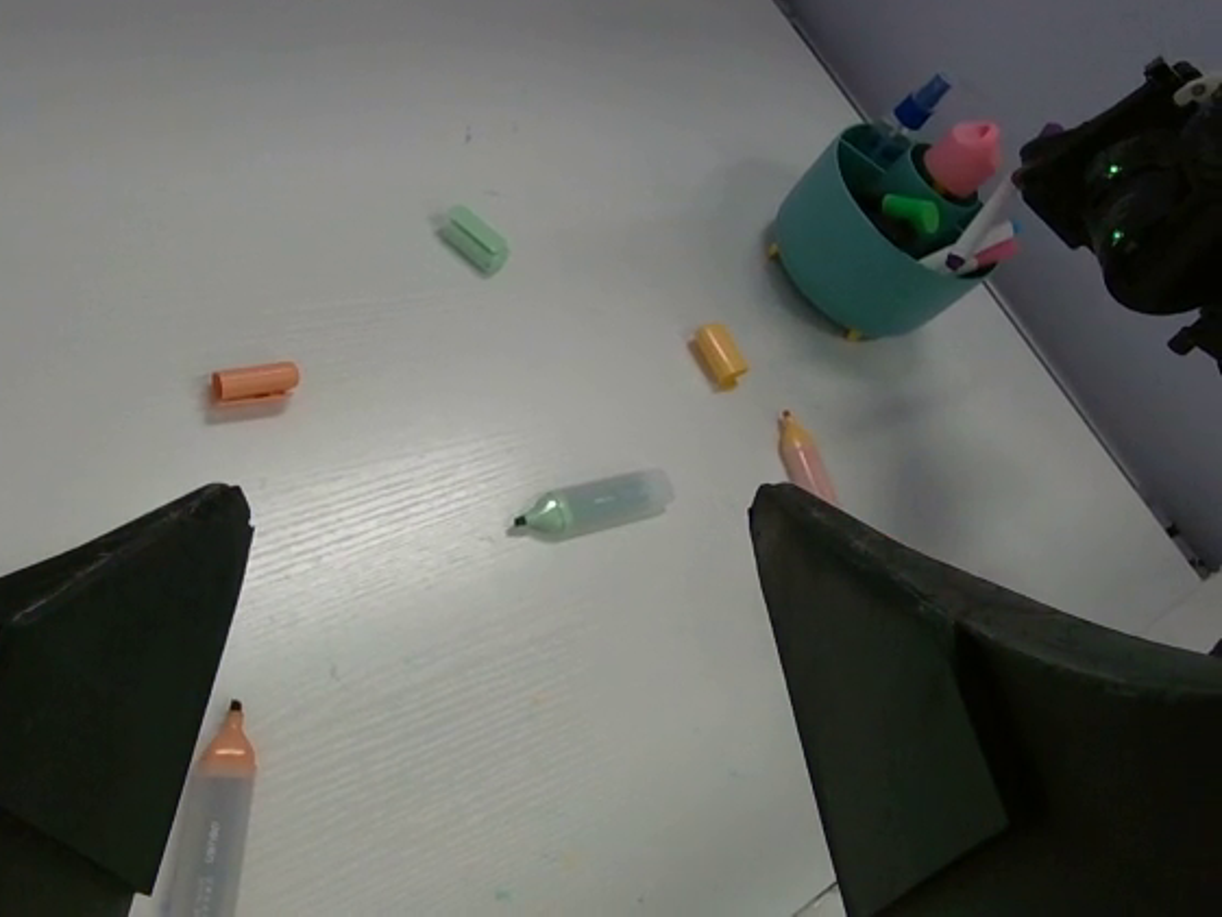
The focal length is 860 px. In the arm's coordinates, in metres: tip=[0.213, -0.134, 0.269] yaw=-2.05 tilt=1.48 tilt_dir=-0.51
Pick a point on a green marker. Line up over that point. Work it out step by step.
Green marker: pixel (571, 512)
Going straight down, the gripper lands at: (284, 769)
Error right in the image ≈ 0.129 m
Error up in the image ≈ 0.137 m
Image right, in the arm's axes = (cos(yaw), sin(yaw)) = (cos(-2.05), sin(-2.05)) = (-0.461, -0.887)
Image up, in the arm's axes = (-sin(yaw), cos(yaw)) = (0.887, -0.461)
Move = error right × image right + error up × image up = 0.129 × (-0.461, -0.887) + 0.137 × (0.887, -0.461) = (0.062, -0.178) m
Target = tip + move = (0.213, -0.134) + (0.062, -0.178) = (0.275, -0.312) m
Distance to move = √(0.062² + (-0.178)²) = 0.188 m
Lined up to begin with (within 0.02 m)? 0.188 ≥ 0.02, so no
